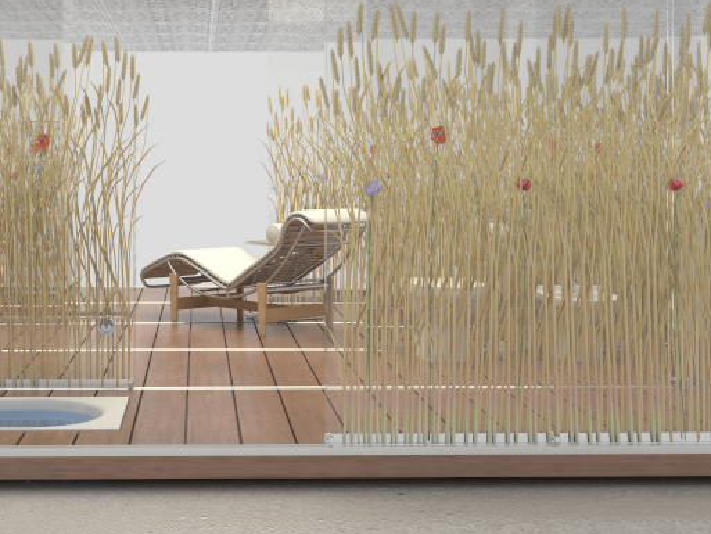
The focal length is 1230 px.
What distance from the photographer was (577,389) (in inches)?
195

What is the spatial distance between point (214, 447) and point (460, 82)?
171 cm

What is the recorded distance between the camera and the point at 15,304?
5.87 meters

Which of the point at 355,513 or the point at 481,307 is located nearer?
the point at 355,513

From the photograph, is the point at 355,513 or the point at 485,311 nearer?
the point at 355,513

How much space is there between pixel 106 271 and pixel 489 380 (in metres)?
2.04

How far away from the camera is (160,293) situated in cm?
1042

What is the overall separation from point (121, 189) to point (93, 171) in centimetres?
16

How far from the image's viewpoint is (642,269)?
494 centimetres

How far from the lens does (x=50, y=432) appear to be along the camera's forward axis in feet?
16.4

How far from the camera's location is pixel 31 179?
229 inches

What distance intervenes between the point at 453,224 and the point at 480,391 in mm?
658

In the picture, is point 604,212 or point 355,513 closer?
point 355,513

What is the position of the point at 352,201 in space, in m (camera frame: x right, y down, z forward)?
(-0.01, -0.25, 4.77)

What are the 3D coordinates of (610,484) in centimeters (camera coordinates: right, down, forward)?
(99, 85, 507)

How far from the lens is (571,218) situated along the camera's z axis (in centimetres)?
489

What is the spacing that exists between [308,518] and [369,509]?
0.25 meters

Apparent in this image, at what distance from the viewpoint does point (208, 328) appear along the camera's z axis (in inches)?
325

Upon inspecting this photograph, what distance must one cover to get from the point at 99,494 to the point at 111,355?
1.33 metres

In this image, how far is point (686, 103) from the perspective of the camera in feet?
16.1

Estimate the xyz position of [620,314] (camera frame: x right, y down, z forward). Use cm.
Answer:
(102, 18, 494)
